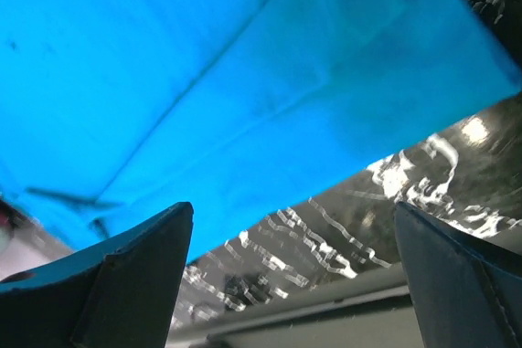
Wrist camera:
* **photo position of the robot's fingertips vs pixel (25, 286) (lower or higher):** Higher.
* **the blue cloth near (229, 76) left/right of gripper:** Left.
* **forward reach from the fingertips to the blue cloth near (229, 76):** 7.5 centimetres.
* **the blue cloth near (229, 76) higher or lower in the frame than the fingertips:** Higher.
